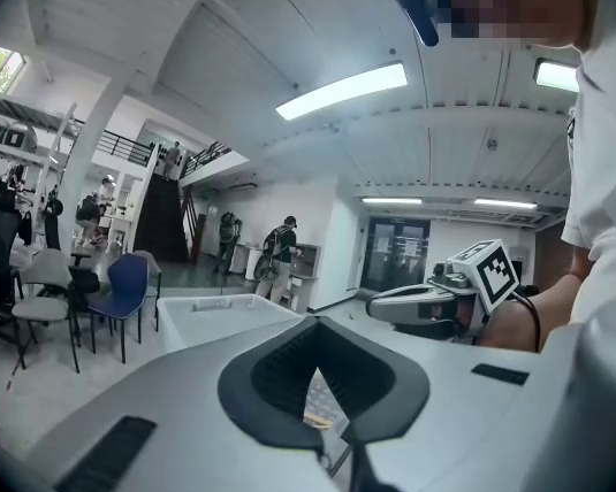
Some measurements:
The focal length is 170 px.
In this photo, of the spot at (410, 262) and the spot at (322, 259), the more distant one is the spot at (410, 262).
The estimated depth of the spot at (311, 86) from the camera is 4.6 feet.
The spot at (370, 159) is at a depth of 8.5 feet.
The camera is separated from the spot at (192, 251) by 12.9 feet.
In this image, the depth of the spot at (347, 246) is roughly 13.4 feet.
